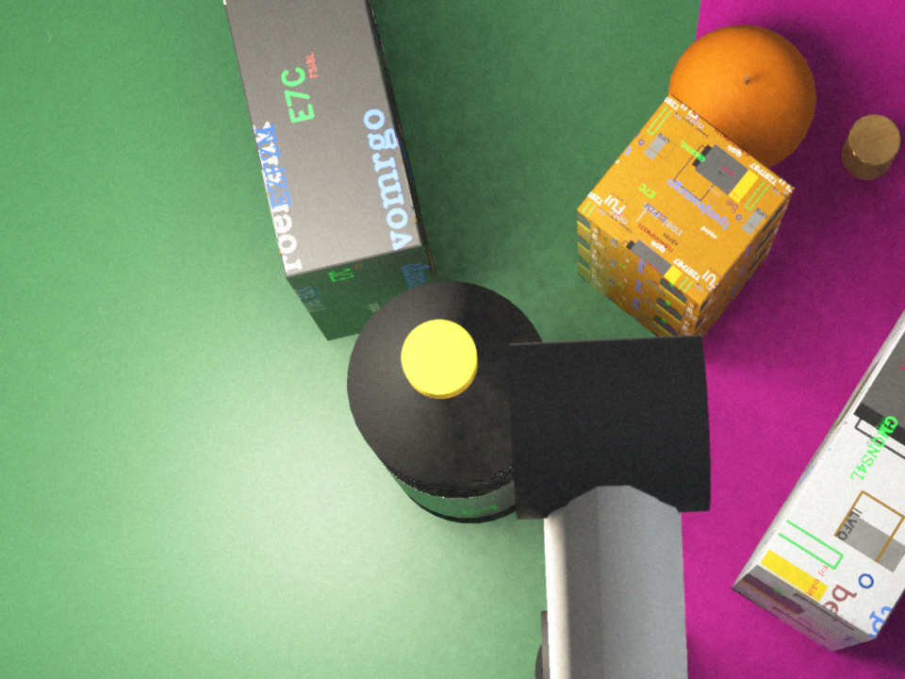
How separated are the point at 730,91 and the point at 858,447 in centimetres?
24.3

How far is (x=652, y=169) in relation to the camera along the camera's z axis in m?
1.215

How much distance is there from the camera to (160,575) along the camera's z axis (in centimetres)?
138.3

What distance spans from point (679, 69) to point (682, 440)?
0.607 m

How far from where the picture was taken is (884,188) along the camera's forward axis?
1393mm

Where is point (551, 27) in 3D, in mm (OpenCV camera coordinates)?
(52, -164, 1415)

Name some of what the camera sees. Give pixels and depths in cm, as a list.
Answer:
- bottle [441, 396]: 108.4 cm

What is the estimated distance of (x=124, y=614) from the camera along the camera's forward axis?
138.2cm

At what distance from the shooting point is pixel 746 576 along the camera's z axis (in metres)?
1.249

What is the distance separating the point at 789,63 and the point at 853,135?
0.169ft

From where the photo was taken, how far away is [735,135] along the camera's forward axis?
4.390 ft

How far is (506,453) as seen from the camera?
114.4 centimetres

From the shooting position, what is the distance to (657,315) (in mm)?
1323

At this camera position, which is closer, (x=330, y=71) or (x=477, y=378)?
(x=477, y=378)

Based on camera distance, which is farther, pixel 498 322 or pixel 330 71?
pixel 330 71

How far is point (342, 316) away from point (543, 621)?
0.212 meters

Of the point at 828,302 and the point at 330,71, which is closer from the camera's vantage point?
the point at 330,71

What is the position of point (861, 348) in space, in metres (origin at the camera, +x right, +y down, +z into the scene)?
(0.210, 0.005, 1.382)
